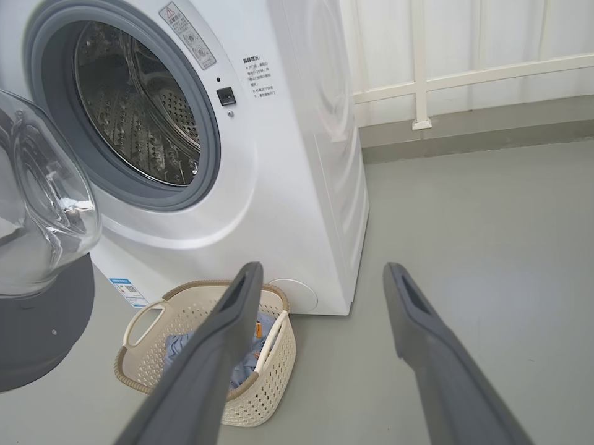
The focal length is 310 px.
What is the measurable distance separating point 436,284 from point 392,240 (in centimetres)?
17.7

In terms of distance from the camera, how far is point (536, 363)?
0.440 meters

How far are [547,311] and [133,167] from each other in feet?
2.647

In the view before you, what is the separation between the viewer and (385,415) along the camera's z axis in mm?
446

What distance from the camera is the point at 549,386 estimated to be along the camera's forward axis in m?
0.410

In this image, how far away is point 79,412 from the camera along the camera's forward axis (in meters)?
0.606

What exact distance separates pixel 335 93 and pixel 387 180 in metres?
0.541

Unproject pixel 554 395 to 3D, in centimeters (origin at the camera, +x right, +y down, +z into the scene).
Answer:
(36.1, 24.3, 39.9)

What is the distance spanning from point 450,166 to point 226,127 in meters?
0.825

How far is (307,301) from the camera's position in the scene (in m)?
0.590

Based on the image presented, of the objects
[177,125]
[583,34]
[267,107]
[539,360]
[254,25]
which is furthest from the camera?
[583,34]

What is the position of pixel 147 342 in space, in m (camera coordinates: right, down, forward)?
(-0.270, 0.219, 0.565)

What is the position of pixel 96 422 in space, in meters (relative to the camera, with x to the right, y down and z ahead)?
(-0.377, 0.377, 0.578)

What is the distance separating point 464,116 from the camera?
3.681ft

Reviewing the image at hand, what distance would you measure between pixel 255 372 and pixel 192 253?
275 millimetres

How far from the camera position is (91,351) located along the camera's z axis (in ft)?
2.423

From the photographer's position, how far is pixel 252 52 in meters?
0.349

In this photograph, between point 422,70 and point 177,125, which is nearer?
point 177,125

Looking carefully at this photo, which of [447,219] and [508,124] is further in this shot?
[508,124]

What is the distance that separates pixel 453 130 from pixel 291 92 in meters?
0.893

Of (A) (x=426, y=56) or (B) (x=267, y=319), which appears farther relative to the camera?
(A) (x=426, y=56)

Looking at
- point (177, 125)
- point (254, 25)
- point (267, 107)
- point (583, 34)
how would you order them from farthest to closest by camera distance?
point (583, 34) > point (177, 125) > point (267, 107) > point (254, 25)

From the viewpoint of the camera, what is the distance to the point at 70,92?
524 mm
